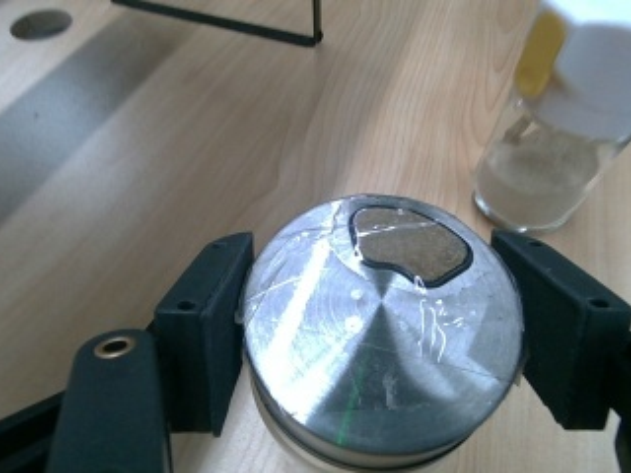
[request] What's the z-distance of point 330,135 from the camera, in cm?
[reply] 43.5 cm from the camera.
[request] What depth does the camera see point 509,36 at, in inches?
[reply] Maybe 21.5 in.
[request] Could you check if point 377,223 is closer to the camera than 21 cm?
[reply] Yes
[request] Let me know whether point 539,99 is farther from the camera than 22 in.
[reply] No
